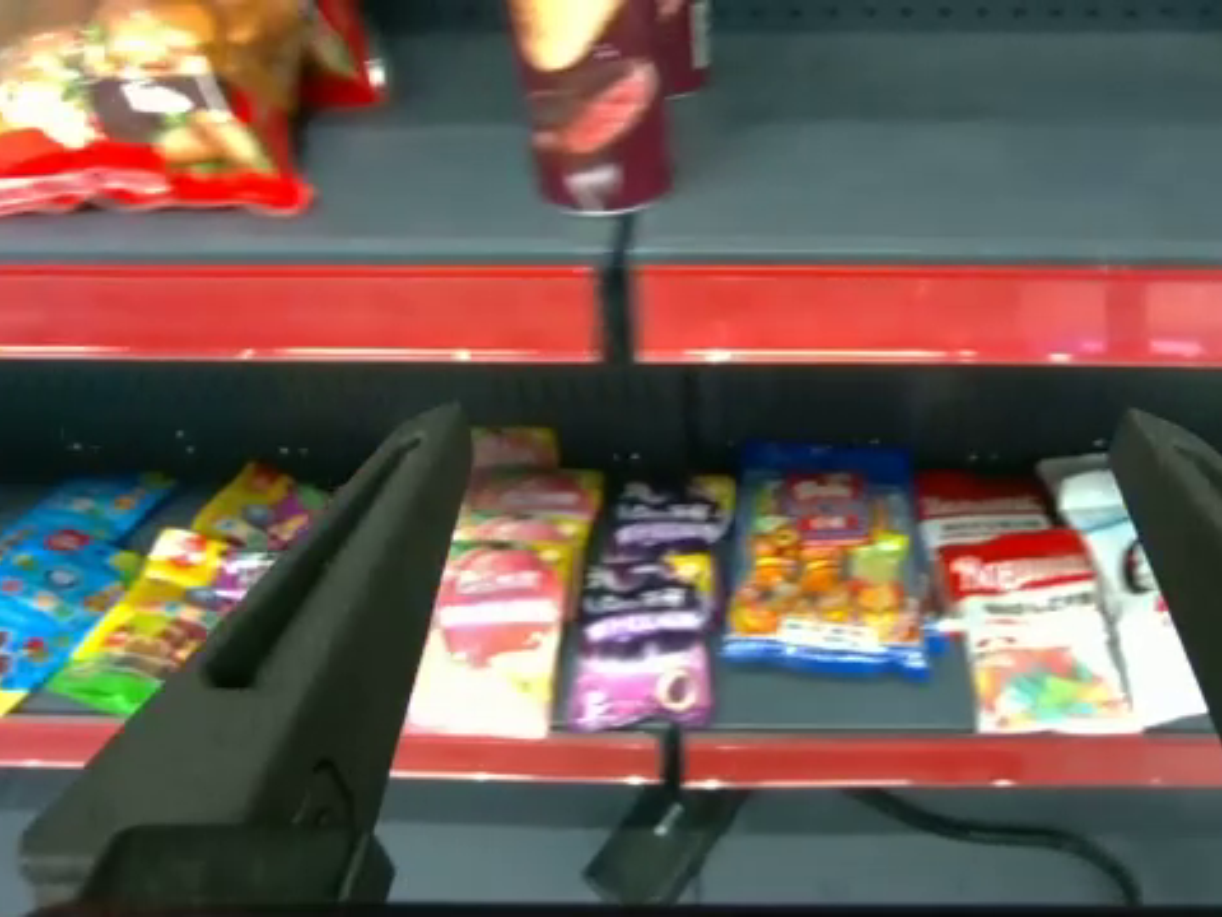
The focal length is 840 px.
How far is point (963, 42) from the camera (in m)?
0.54
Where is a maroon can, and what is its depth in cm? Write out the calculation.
Position in the image: (586, 39)
Opposite edges: (531, 109), (663, 99)
Size in pixels = √((663 − 531)² + (109 − 99)²) = 132 px
Actual size ≈ 5.5 cm
Distance from the camera = focal length × actual size ÷ size in pixels = 840 × 5.5 ÷ 132 = 35.0 cm
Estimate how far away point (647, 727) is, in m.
0.63
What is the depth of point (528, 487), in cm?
78.5
